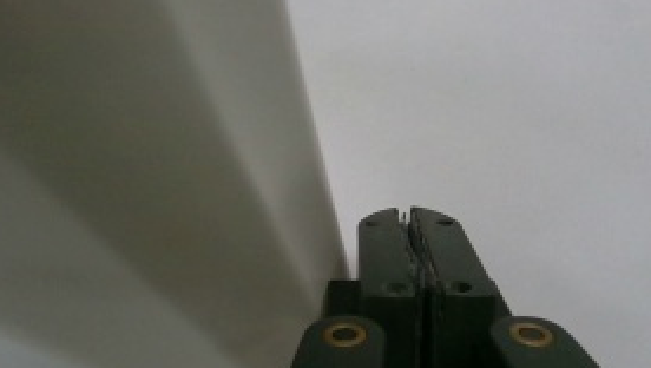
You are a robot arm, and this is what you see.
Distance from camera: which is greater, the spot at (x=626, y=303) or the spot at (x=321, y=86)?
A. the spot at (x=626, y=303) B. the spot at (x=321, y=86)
B

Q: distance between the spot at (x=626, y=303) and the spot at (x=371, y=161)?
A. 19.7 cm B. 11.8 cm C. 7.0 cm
C

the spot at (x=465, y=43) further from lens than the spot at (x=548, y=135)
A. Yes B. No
A

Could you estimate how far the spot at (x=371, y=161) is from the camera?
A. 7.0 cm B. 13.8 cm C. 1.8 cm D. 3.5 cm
B

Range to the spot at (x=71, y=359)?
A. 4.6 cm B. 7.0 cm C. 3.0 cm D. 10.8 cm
D

